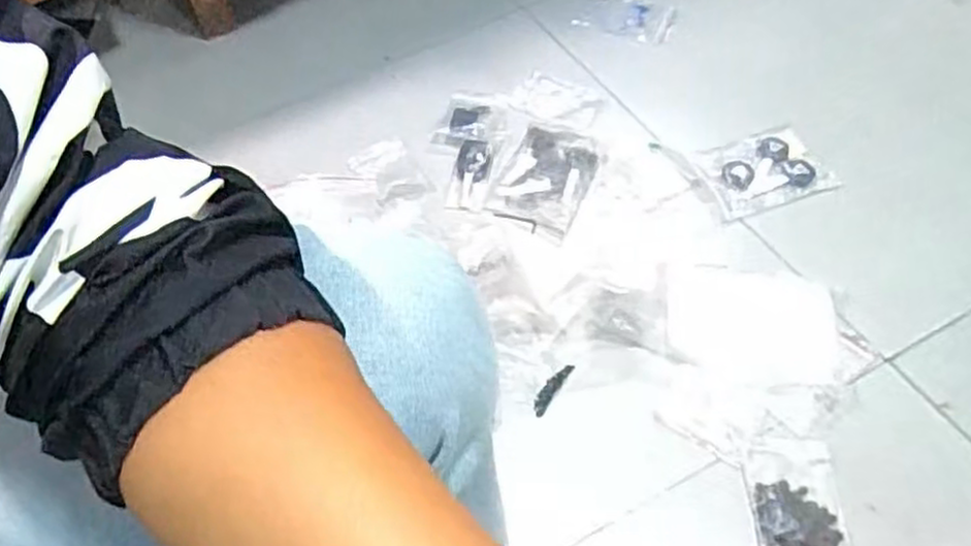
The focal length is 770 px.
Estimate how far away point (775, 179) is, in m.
0.828
